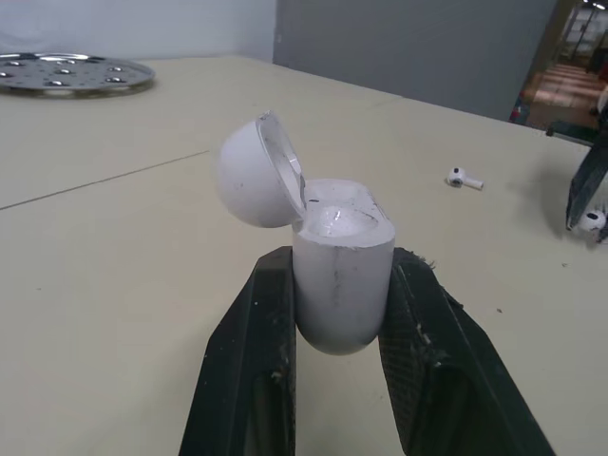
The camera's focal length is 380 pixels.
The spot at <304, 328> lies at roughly 7.8 cm from the camera.
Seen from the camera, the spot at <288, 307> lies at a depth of 6.8 cm.
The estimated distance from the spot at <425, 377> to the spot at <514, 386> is 1.4 cm.
